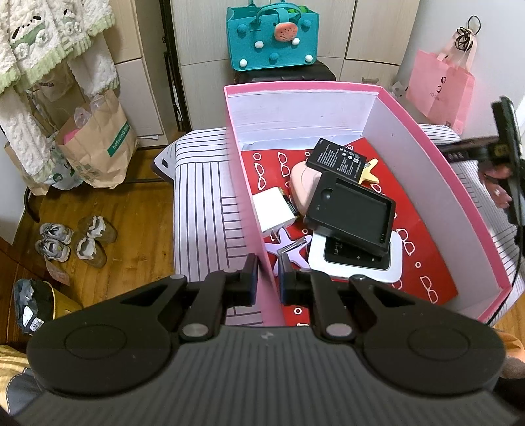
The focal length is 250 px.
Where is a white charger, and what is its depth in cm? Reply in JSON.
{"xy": [274, 209], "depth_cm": 25.5}
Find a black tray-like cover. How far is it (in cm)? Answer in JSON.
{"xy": [353, 213], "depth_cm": 23.4}
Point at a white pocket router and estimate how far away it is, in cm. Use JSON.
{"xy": [357, 265], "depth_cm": 22.2}
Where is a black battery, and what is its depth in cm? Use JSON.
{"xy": [336, 157], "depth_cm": 28.0}
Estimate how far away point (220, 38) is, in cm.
76.2
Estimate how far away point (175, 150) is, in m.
0.366
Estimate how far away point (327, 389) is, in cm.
3.9
